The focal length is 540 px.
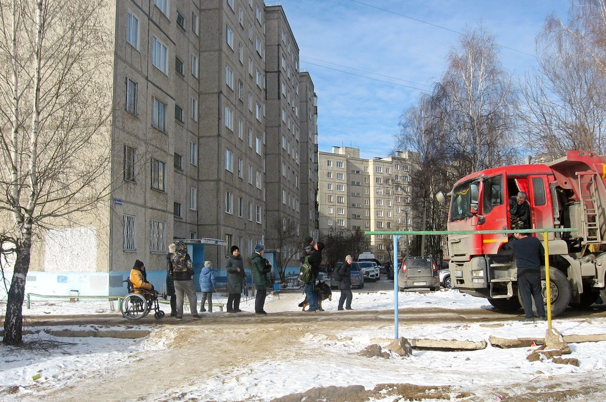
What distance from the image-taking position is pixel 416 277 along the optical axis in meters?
23.4

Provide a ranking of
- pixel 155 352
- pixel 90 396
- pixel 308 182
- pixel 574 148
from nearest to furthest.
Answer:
pixel 90 396 < pixel 155 352 < pixel 574 148 < pixel 308 182

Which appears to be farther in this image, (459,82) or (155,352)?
(459,82)

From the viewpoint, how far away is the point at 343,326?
1009cm

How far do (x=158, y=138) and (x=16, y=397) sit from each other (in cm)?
1701

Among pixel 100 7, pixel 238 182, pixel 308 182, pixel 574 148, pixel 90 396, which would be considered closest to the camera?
pixel 90 396

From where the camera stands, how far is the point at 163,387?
6.68 meters

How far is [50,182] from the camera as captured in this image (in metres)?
9.95

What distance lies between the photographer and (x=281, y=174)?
49875 mm

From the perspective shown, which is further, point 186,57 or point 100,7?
point 186,57

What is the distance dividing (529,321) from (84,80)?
9.64 metres

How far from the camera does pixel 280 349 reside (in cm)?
854

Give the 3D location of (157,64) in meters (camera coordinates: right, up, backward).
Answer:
(-6.21, 5.83, -22.95)

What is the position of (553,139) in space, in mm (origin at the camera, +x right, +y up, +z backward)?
(10999, 2686, -23578)

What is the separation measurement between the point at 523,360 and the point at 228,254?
86.3 ft

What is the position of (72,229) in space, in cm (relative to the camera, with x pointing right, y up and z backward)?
(-789, -97, -1836)

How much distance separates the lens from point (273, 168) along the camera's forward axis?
49812mm

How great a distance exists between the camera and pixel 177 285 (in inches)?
489

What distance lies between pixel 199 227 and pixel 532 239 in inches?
939

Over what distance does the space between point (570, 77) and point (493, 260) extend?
14.9m

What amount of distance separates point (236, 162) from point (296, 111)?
88.1ft

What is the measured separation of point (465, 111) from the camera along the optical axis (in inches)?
1144

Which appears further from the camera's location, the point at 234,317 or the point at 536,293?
the point at 234,317
